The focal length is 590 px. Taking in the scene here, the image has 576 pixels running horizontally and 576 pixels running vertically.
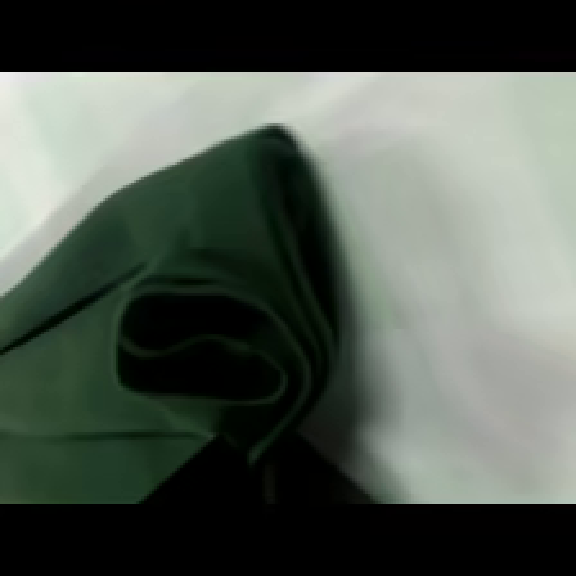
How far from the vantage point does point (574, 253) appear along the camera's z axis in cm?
11.8
